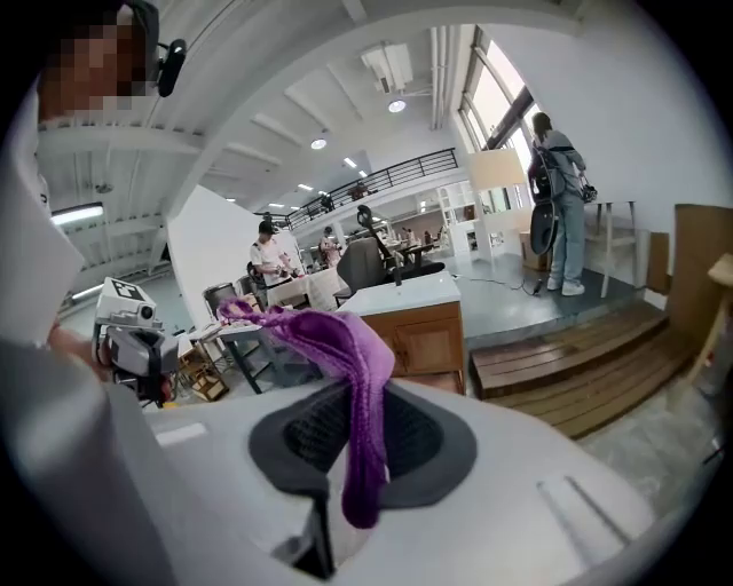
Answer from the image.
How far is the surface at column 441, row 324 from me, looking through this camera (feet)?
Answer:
Approx. 2.3 ft
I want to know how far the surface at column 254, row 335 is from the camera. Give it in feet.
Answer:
Approx. 3.7 ft
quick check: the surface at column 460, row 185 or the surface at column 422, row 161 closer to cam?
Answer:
The surface at column 460, row 185
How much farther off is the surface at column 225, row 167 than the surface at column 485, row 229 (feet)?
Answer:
Approx. 7.7 ft
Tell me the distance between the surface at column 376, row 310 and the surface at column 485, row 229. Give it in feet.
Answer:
Approx. 9.9 ft
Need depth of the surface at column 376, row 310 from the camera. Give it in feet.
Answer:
Approx. 2.6 ft
